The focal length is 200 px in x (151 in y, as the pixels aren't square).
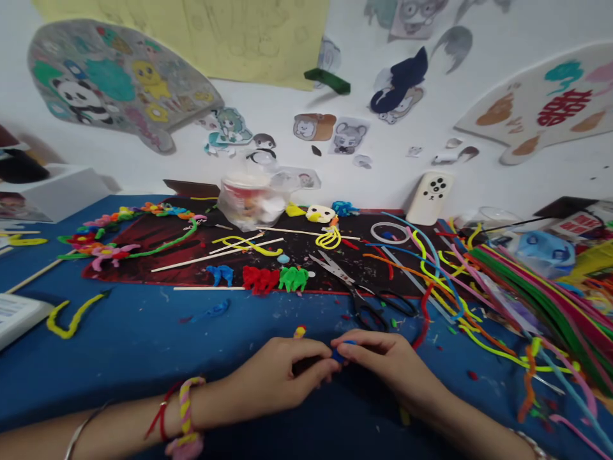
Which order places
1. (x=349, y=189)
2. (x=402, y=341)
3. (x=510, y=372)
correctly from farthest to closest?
1. (x=349, y=189)
2. (x=510, y=372)
3. (x=402, y=341)

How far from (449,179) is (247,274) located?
54.4 cm

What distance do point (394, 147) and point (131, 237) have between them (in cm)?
58.2

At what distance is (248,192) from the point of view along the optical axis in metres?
0.364

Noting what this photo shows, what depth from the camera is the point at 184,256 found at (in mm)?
344

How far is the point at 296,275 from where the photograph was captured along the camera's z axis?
329 millimetres

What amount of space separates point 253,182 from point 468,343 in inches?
18.41

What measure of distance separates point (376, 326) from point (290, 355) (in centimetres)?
16.0

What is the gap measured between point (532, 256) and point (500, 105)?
1.370 ft

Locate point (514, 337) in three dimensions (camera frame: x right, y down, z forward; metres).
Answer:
(0.325, 0.224, 0.323)

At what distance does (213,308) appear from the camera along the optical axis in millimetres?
278

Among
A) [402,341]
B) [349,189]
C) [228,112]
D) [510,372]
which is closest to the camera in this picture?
[402,341]

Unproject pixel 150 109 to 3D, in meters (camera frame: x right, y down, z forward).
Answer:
(-0.291, -0.298, 0.375)

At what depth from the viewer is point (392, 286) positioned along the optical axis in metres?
0.356

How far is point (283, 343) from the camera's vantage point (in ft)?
0.662

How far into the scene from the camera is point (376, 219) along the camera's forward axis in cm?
55.2

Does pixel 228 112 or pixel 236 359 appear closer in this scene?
pixel 236 359

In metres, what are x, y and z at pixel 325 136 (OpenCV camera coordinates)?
(0.037, -0.258, 0.432)

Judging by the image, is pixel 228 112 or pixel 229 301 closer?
pixel 229 301

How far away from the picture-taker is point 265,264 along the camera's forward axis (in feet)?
1.170

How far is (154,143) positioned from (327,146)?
0.372m

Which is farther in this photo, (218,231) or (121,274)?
(218,231)

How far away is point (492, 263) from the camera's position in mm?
410
